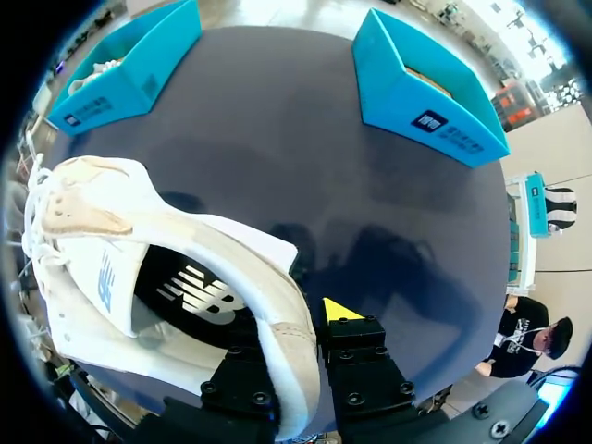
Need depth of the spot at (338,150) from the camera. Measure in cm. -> 29.2 centimetres from the camera.
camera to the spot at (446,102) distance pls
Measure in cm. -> 19.5 centimetres from the camera.
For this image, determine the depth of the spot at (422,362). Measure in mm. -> The depth is 298 millimetres.
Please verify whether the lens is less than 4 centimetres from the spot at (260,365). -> No.
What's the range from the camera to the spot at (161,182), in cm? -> Around 23.1 centimetres.
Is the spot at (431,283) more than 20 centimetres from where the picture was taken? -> Yes.
